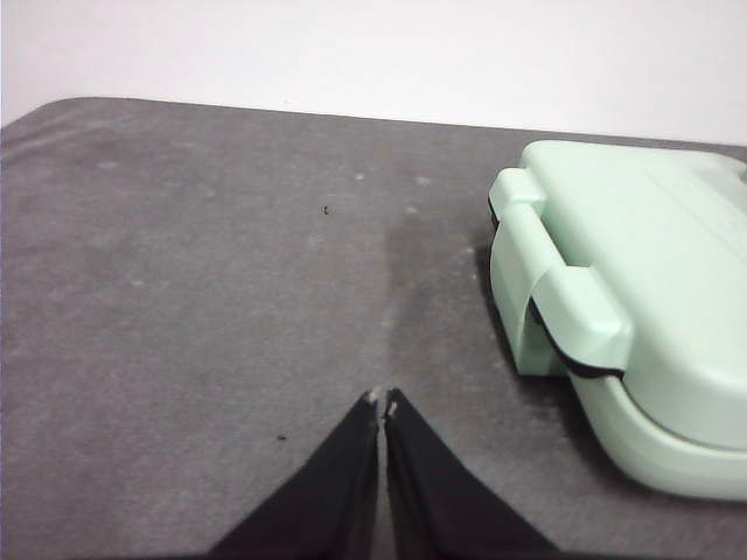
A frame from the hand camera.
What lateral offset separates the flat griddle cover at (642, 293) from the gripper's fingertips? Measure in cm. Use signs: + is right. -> 11.1
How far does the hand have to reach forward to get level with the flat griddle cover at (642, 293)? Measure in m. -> 0.108
